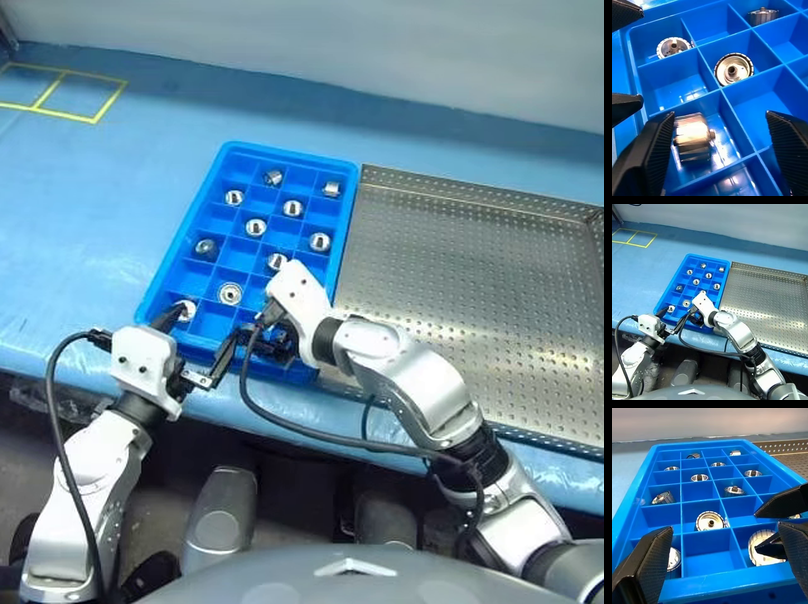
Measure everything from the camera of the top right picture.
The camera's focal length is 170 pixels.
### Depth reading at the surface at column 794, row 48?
197 millimeters

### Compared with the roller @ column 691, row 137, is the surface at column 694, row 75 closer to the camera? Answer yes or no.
no

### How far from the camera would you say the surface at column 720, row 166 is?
131 millimeters

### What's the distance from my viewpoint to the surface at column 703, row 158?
117 millimeters

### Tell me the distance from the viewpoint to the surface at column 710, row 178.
102 millimeters

